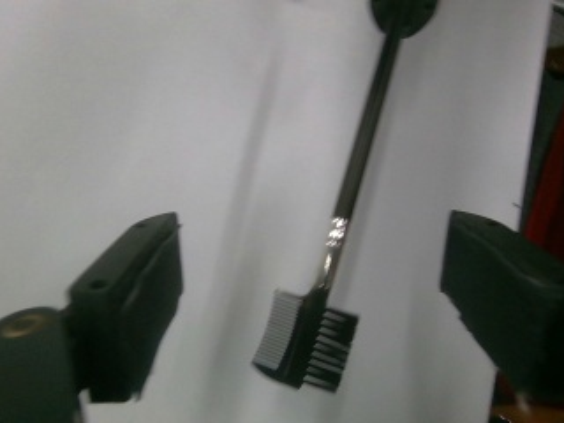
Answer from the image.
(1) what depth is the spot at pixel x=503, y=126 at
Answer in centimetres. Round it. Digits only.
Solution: 19
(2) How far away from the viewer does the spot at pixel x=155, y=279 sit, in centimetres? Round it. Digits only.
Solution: 8
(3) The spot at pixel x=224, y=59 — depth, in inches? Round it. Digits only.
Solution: 7
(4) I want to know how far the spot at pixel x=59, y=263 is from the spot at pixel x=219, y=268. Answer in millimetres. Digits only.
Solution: 66
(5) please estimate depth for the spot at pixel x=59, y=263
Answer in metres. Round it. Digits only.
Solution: 0.16
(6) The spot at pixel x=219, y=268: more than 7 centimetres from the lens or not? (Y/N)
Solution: Y
